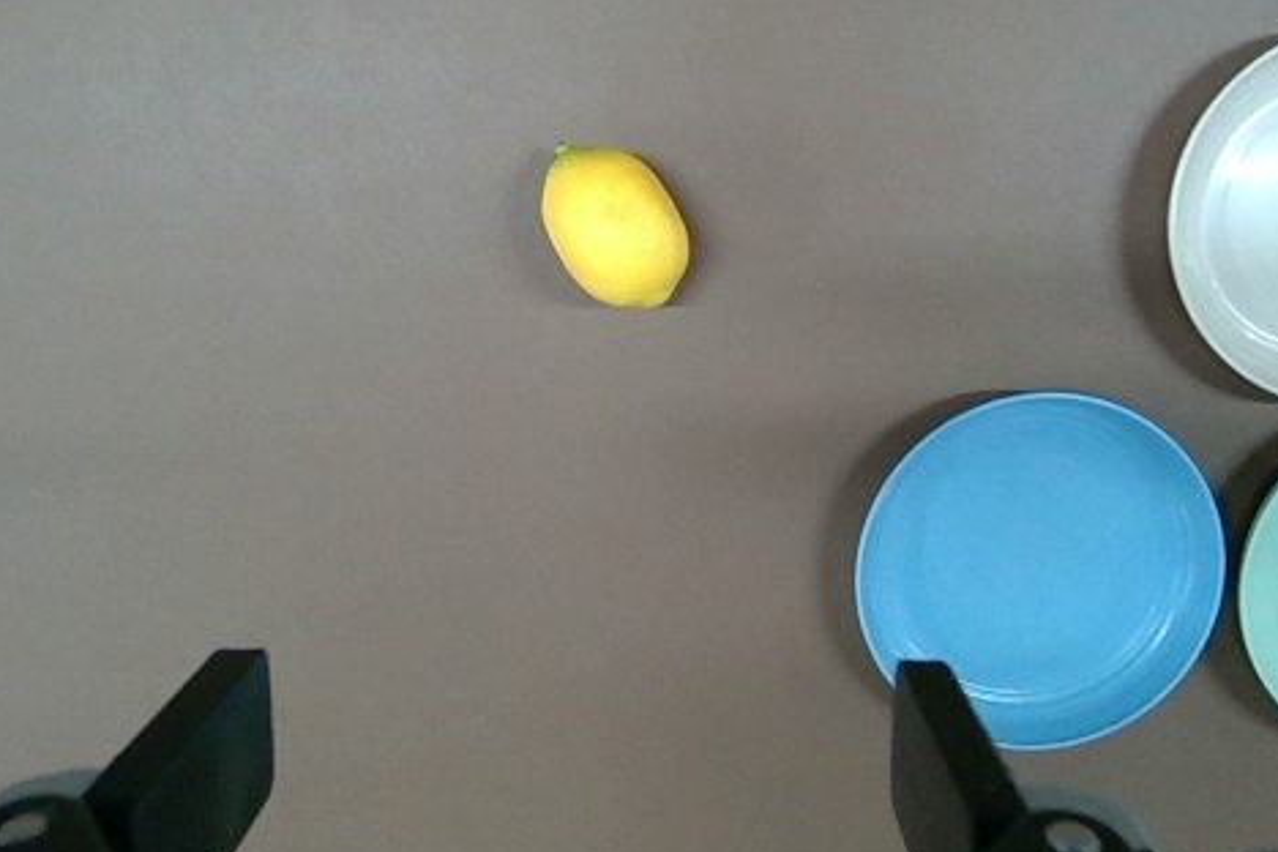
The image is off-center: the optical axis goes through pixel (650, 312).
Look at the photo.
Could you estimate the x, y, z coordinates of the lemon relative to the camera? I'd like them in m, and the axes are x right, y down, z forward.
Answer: (-0.016, -0.041, 0.503)
